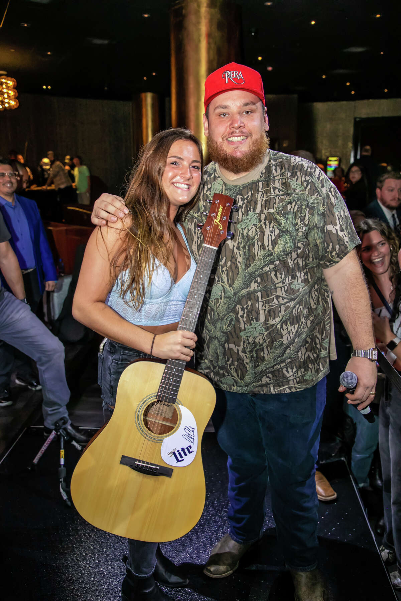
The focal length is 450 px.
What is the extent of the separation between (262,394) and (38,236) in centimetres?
323

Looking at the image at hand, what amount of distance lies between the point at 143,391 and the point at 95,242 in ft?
1.89

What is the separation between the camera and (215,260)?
1804mm

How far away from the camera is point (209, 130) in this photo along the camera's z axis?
1838mm

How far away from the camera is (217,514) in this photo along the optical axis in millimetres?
2500

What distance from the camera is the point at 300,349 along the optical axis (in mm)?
1792

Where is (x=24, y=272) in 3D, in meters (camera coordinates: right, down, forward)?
(-1.63, -0.26, 4.16)

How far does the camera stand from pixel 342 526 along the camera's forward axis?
7.95ft

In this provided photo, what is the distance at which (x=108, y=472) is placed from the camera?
1619 mm

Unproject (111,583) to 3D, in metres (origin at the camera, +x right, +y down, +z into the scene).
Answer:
(-0.40, 1.27, 2.03)

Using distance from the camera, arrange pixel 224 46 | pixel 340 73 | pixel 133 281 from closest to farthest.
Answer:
pixel 133 281 → pixel 224 46 → pixel 340 73

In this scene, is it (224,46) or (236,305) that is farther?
(224,46)

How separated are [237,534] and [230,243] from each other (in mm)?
1371

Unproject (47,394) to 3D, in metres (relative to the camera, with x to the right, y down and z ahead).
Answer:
(-1.04, 0.64, 3.06)

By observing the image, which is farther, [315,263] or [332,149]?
[332,149]

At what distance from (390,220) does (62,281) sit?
3569 mm

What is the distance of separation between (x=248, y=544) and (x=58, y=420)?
1466 millimetres

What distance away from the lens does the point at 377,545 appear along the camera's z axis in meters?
2.30

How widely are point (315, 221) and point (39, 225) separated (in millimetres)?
3334

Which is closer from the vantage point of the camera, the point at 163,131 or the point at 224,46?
the point at 163,131

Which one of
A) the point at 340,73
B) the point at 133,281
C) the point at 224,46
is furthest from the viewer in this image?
the point at 340,73

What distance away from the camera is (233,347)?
5.92ft

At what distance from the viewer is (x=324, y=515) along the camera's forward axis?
2518 mm
